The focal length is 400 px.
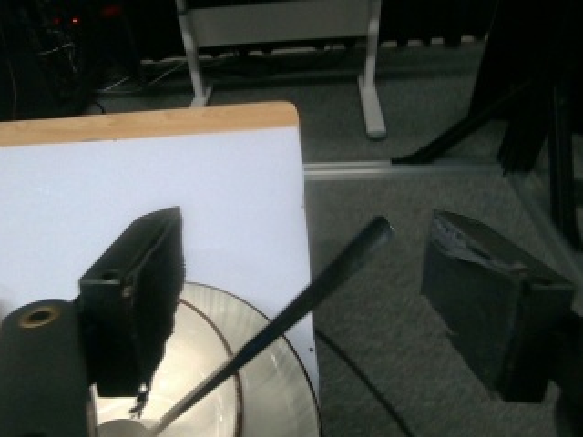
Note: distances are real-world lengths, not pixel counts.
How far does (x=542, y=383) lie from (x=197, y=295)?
188 millimetres

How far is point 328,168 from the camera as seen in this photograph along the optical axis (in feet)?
4.564

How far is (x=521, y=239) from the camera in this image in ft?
3.719

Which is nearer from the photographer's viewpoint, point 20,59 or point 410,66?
point 20,59

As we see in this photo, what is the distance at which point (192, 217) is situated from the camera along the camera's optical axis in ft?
1.068

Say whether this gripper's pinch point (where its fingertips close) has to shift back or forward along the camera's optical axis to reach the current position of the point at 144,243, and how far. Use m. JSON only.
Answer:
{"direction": "back", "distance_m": 0.035}

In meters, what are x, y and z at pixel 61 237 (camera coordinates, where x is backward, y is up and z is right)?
(-0.314, -0.016, -0.191)

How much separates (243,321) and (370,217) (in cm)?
103.1

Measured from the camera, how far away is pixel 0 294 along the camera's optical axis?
10.74 inches

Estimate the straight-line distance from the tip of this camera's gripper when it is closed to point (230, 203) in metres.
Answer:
0.231

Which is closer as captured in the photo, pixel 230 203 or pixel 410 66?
pixel 230 203

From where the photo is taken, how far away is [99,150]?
0.409m

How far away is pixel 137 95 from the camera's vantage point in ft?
6.103

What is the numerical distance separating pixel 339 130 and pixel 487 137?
0.531m

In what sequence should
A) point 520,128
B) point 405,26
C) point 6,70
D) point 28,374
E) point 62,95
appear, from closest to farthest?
point 28,374 < point 520,128 < point 6,70 < point 62,95 < point 405,26

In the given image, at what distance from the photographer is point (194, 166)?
0.377m

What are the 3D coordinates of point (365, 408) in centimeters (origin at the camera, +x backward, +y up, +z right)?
(-83.1, -39.5, 15.1)

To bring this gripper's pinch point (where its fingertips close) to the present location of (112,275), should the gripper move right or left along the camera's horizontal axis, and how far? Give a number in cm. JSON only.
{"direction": "left", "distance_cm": 3.2}

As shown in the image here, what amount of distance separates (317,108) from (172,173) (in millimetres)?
1417

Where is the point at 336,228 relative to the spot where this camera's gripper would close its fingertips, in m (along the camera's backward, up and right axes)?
(-1.070, -0.023, 0.129)

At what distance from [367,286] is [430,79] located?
1225 mm

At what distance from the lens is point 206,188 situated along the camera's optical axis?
1.158 feet

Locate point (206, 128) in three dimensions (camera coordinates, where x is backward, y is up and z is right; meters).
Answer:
(-0.464, 0.107, -0.101)

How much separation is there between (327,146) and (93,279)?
1462mm

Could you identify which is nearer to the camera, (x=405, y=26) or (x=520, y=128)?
(x=520, y=128)

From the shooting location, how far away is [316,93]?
1.792m

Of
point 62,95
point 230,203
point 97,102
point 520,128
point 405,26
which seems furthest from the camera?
point 405,26
